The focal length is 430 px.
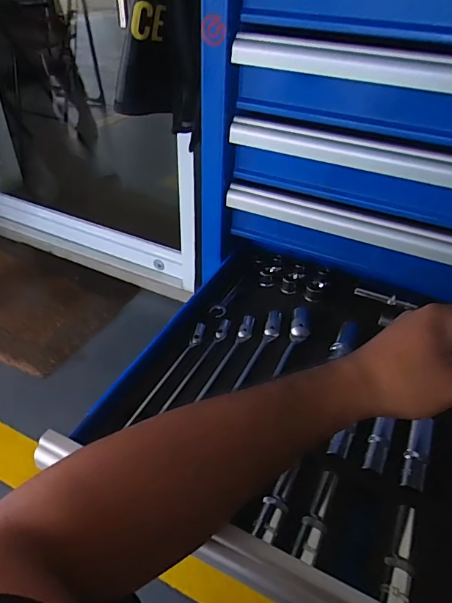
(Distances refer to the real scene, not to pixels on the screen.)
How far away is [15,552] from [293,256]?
0.442 meters

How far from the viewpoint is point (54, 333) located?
1.256 m

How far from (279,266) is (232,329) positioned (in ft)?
0.441

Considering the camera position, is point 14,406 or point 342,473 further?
point 14,406

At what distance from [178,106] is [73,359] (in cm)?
80.3

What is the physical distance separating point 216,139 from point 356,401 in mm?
328

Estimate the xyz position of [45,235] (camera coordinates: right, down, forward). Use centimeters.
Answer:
(-68.0, -25.0, 161.5)

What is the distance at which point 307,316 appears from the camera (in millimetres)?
497

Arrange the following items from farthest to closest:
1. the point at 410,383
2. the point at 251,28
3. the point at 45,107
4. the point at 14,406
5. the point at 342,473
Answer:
the point at 45,107 > the point at 14,406 > the point at 251,28 > the point at 342,473 > the point at 410,383

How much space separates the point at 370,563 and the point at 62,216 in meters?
1.521

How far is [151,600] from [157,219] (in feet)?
5.017

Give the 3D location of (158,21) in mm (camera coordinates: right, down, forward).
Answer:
(-83, -347, 532)

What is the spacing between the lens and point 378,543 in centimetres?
31.9

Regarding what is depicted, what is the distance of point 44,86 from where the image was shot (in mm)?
1897

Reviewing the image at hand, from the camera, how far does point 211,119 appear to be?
472 millimetres

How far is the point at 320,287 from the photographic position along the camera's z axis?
0.527m

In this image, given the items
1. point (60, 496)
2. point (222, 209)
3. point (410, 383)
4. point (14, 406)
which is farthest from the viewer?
point (14, 406)

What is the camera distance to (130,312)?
132.5cm

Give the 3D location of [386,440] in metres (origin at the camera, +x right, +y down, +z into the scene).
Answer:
(0.143, 0.124, 0.382)

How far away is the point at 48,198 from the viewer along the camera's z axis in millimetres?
2021

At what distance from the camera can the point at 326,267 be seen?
21.79 inches

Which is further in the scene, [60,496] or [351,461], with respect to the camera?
[351,461]

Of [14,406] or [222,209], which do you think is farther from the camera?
[14,406]
